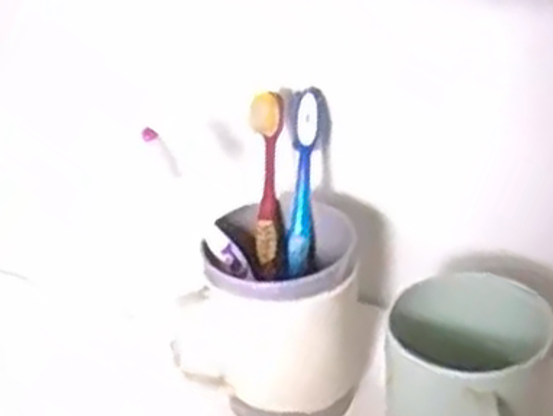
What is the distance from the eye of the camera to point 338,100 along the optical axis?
0.603 meters

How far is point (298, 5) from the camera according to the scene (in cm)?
56.9

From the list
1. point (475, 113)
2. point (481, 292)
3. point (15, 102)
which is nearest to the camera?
point (481, 292)

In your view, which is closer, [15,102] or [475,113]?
[475,113]

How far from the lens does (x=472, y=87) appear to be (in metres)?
0.573

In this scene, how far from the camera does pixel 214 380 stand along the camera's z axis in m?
0.583

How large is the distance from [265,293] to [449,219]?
13.3cm

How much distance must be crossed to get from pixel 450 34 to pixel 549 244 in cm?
13.2

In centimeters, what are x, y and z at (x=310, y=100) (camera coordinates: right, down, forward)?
(1.9, -5.9, 58.5)

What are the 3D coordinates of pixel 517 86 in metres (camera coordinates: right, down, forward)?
(0.127, -0.064, 0.562)

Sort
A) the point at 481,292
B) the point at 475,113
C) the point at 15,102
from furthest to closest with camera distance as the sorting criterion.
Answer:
the point at 15,102 > the point at 475,113 > the point at 481,292

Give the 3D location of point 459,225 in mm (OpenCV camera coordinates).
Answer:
(107, 10, 615)

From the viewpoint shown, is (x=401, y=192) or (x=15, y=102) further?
(x=15, y=102)

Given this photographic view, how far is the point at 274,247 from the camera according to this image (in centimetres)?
58.7

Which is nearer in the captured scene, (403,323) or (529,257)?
(403,323)

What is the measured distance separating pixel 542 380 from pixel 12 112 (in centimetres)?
41.2

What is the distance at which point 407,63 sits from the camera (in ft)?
1.899

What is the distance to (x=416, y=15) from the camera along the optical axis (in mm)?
560

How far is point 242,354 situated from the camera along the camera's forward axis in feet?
1.870

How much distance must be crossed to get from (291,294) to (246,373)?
6.3 centimetres

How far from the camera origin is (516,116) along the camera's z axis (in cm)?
57.1

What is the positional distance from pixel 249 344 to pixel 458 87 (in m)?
0.180

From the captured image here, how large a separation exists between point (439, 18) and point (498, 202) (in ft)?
0.371
